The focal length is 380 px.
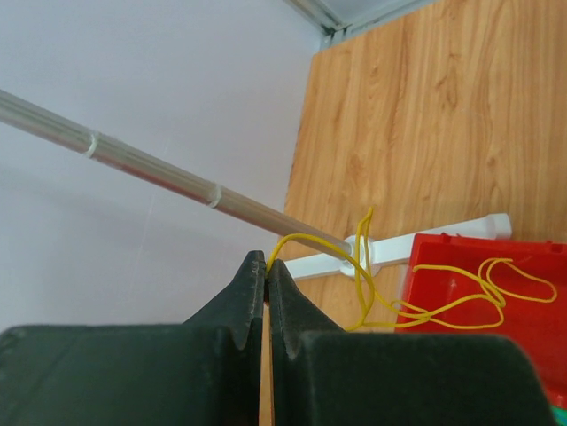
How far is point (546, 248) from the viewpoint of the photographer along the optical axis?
313 millimetres

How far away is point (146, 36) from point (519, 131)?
18.79 inches

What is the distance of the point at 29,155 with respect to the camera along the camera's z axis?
417 mm

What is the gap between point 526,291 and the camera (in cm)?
38.0

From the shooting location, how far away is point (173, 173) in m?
0.32

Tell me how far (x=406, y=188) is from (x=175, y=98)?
13.46 inches

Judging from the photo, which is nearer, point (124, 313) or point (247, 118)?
point (124, 313)

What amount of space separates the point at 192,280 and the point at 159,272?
55 millimetres

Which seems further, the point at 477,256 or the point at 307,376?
the point at 477,256

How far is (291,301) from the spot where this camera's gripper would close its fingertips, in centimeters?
5.2

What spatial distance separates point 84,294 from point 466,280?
1.451 feet

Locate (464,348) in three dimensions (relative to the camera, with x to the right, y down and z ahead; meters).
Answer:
(0.016, 0.012, 0.034)

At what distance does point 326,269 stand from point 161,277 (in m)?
0.23

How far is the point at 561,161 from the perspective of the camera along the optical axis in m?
0.39

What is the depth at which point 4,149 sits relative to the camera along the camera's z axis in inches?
15.77

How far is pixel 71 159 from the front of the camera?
0.45 m

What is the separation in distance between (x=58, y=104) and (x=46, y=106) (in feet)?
0.04

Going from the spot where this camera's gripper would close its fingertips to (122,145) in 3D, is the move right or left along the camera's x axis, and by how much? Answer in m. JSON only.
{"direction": "left", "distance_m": 0.120}

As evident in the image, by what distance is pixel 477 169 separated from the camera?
45.1cm

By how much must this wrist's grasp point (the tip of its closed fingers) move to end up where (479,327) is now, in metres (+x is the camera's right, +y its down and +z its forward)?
(0.208, 0.097, 0.248)

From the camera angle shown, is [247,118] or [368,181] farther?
[247,118]

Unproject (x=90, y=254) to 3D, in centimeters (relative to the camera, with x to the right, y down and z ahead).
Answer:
(-23.6, 5.0, 45.8)

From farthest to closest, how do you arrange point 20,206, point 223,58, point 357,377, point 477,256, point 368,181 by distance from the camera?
point 223,58 > point 368,181 > point 20,206 > point 477,256 > point 357,377

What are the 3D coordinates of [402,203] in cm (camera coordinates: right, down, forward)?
(15.6, -1.2, 50.9)

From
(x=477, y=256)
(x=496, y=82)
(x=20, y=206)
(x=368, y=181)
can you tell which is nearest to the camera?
(x=477, y=256)

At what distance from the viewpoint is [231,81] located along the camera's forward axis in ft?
1.99

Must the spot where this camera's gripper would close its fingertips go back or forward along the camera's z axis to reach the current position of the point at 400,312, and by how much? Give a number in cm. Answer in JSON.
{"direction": "forward", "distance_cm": 23.0}
